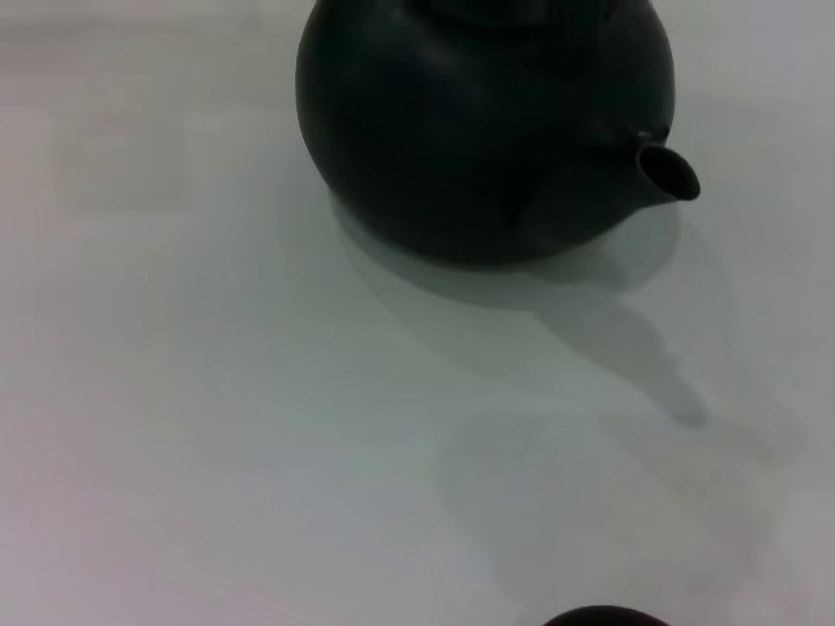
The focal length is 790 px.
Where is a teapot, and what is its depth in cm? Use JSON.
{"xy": [485, 131], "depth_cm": 21.8}
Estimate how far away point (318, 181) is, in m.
0.294
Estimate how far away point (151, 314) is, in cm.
24.7
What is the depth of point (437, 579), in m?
0.201
